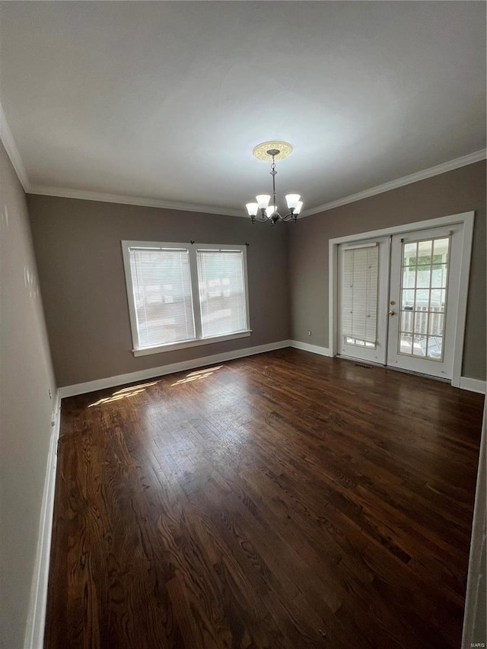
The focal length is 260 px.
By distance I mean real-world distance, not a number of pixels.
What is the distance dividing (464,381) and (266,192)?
140 inches

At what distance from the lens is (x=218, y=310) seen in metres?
4.66

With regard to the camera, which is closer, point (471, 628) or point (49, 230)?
point (471, 628)

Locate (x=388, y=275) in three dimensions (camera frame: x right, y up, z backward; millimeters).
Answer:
(2155, 735, -3809)

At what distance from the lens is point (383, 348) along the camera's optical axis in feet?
13.2

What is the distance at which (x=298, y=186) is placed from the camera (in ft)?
11.4

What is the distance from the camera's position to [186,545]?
1.43 metres

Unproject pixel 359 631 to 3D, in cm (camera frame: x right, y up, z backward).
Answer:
(47, -126, -105)

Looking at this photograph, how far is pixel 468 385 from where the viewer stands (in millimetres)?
3107

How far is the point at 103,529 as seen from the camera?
155 centimetres

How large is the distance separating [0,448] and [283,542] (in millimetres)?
1454

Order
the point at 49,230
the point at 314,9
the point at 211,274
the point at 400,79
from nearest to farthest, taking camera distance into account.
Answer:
the point at 314,9 → the point at 400,79 → the point at 49,230 → the point at 211,274

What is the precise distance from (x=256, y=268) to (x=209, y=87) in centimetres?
341

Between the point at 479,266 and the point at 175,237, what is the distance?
158 inches

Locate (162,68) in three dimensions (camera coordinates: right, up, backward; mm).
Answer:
(-479, 1515, -1514)

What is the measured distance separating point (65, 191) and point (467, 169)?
4.80 m

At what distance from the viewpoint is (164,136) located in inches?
86.7

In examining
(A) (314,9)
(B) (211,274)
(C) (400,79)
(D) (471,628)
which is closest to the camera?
(D) (471,628)

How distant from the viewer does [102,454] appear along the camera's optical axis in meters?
2.26

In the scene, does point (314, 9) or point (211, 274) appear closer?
point (314, 9)

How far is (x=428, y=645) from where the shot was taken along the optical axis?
1.00m

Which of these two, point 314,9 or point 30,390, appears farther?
point 30,390

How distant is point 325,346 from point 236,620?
4192mm
